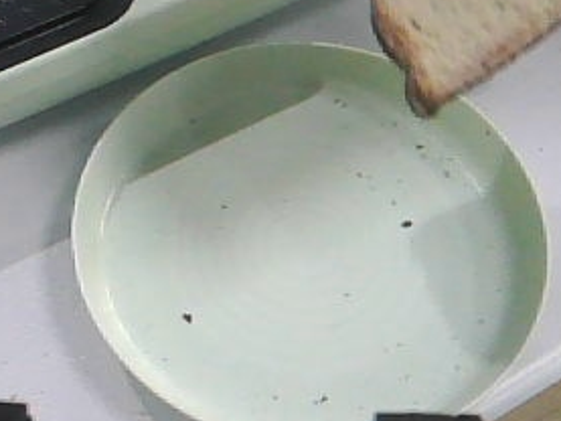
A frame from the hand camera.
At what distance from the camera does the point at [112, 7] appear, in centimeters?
38.9
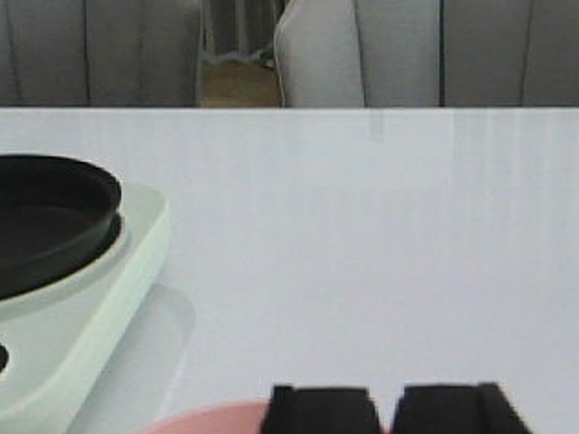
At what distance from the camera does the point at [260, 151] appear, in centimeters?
81.7
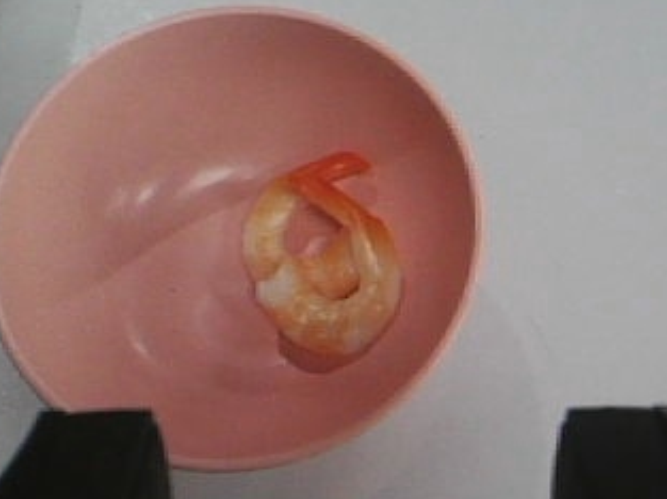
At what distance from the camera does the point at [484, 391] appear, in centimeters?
32.6
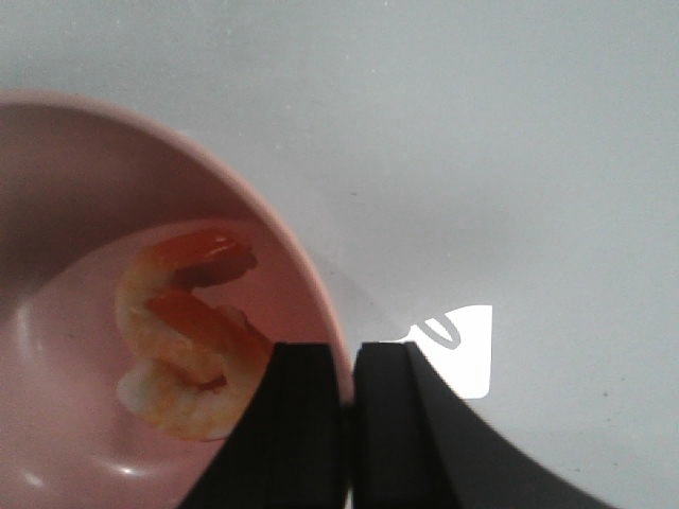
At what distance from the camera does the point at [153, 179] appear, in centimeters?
14.5
